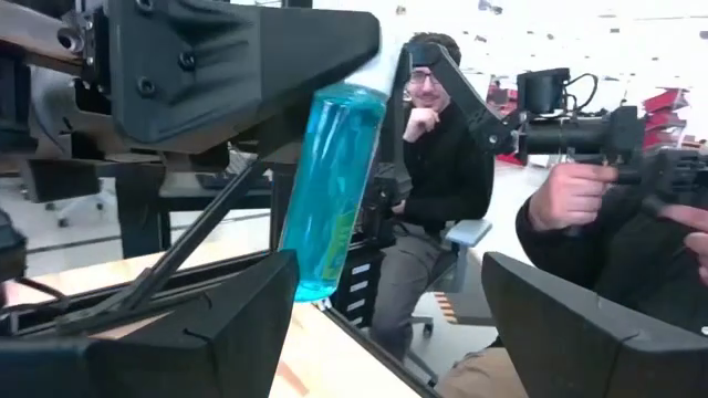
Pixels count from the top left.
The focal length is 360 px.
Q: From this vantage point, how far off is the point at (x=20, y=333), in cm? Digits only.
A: 43.6
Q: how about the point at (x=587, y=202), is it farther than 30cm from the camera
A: Yes
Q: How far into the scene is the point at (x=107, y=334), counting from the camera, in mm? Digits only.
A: 465
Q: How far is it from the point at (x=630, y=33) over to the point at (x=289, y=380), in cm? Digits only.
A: 377.9
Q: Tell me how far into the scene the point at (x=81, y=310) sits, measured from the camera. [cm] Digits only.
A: 49.1
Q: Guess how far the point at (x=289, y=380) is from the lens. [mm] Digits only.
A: 430
